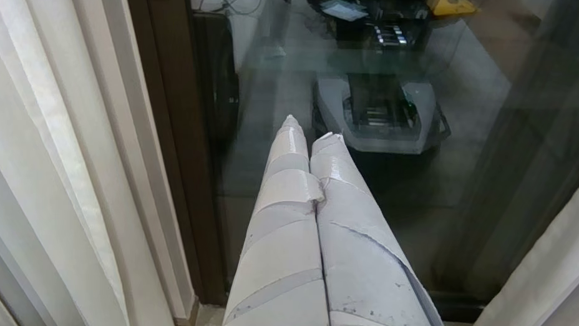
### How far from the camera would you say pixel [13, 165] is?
about 616 millimetres

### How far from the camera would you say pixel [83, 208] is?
about 695 millimetres

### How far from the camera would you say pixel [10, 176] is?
about 621 millimetres

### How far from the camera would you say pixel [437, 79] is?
about 804 millimetres

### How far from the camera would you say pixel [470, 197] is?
about 1000 millimetres

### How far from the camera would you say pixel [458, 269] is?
about 1190 millimetres

